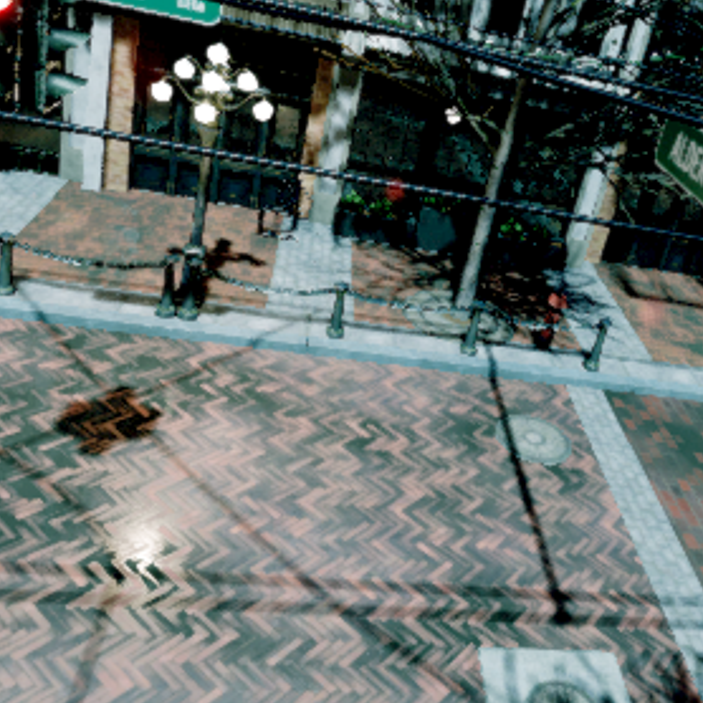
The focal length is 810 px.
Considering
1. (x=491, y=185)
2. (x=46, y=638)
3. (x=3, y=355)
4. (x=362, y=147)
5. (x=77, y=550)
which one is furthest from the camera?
(x=362, y=147)

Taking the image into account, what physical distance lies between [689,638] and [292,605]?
13.0 ft

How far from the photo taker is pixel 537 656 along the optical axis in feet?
25.5

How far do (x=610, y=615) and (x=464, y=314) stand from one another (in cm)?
577

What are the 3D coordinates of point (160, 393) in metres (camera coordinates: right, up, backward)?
(-2.16, -0.41, -10.51)

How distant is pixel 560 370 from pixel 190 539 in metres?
6.06

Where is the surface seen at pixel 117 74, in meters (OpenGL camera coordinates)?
(-3.84, 4.79, -14.25)

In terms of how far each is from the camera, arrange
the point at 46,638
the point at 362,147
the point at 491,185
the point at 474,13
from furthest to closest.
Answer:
the point at 362,147 → the point at 474,13 → the point at 491,185 → the point at 46,638

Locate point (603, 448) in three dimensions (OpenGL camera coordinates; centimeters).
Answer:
(345, -129, -1077)

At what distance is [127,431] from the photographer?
9.82 metres

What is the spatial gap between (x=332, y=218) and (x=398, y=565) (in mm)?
8430

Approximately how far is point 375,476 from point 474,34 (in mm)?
8394

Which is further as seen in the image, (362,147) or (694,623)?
(362,147)

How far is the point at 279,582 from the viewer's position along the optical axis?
26.9 feet

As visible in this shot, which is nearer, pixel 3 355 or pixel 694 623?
pixel 694 623

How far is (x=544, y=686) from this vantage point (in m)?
7.51

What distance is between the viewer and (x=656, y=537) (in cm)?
939

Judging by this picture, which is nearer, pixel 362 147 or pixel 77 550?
pixel 77 550

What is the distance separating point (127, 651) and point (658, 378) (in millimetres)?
8533

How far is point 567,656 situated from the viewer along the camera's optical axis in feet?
25.6

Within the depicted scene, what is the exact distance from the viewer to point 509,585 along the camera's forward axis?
27.9 feet

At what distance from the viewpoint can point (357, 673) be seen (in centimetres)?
746

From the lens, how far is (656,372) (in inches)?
494
